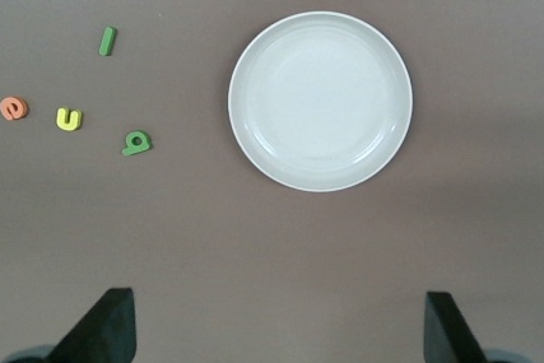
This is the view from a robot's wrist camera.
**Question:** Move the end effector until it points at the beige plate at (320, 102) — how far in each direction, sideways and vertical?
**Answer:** 1.9 cm to the right; 3.7 cm up

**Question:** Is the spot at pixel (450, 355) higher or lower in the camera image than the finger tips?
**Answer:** lower

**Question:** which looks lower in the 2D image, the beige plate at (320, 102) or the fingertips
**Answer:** the fingertips

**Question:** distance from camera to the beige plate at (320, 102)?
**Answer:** 55.2 cm

